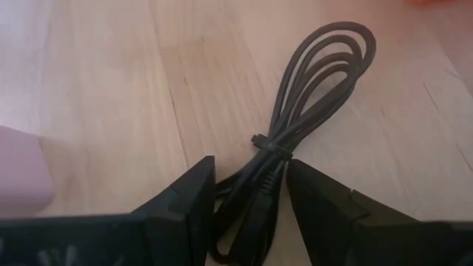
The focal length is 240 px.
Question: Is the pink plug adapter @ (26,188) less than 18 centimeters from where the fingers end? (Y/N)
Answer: Y

